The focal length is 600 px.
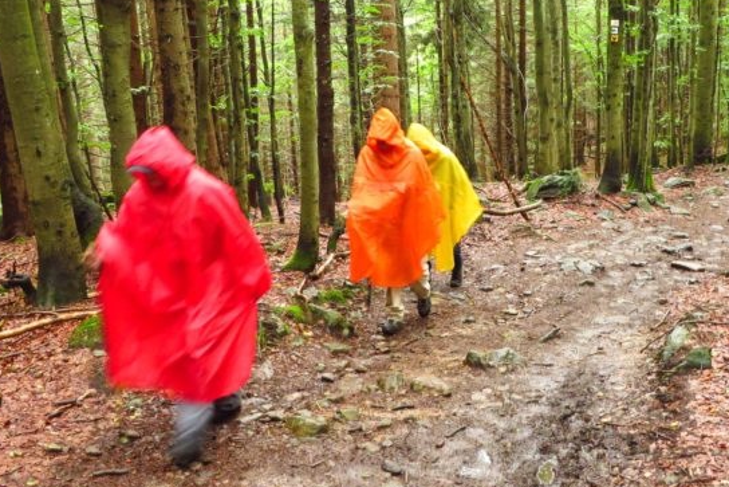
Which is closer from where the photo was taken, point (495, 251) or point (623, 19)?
point (495, 251)

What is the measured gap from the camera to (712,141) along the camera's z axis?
18.1m

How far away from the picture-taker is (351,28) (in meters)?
13.0

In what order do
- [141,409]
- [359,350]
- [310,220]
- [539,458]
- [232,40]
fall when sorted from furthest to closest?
1. [232,40]
2. [310,220]
3. [359,350]
4. [141,409]
5. [539,458]

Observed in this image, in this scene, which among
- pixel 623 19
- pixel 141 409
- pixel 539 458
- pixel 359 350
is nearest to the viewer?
pixel 539 458

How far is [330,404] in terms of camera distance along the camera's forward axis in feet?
16.8

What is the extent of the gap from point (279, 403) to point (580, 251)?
623 centimetres

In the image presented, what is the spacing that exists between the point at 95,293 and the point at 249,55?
1002 centimetres

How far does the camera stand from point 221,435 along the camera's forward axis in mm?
4566

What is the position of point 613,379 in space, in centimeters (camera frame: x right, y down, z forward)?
(213, 116, 507)

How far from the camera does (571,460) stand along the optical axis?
3.98m

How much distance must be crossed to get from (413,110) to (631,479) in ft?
105

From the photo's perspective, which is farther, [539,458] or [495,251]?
[495,251]

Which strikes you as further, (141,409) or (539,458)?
(141,409)

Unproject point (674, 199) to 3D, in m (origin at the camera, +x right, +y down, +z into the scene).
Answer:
(7.23, -1.02, 13.44)

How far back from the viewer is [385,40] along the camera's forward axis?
1236 cm

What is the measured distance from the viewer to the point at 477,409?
4.90 metres

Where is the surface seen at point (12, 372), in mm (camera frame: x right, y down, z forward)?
(-2917, 1060, 5345)

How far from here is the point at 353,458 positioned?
4326 mm

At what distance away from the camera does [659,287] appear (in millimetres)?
7575

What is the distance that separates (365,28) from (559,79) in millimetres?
6430

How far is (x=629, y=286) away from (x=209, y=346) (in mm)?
5872

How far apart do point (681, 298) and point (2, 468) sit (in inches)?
261
